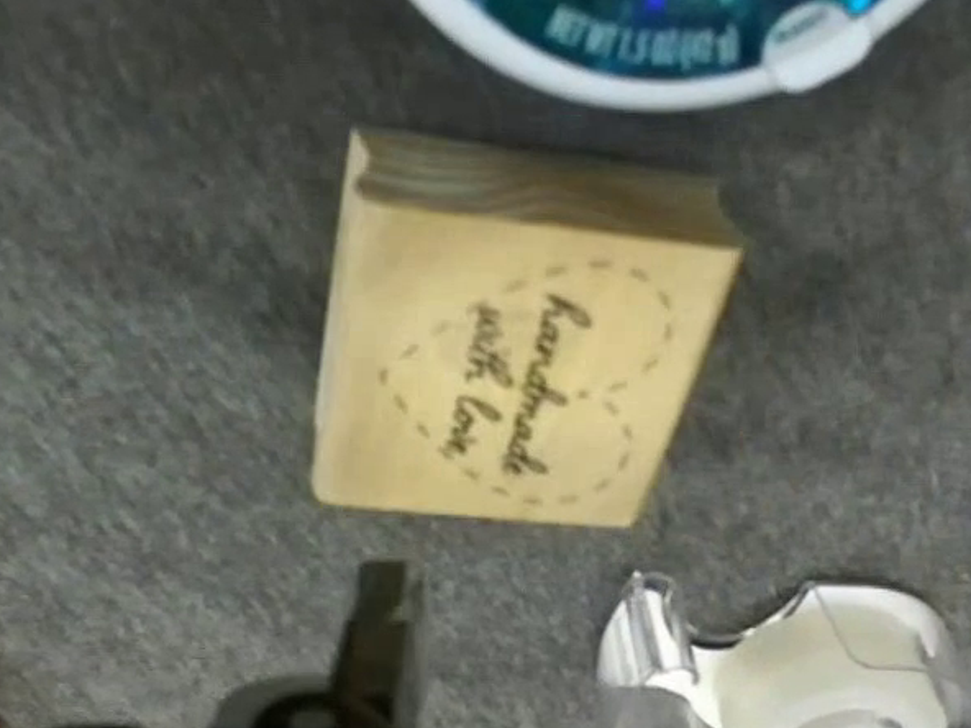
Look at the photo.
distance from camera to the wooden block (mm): 154
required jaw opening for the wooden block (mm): 51
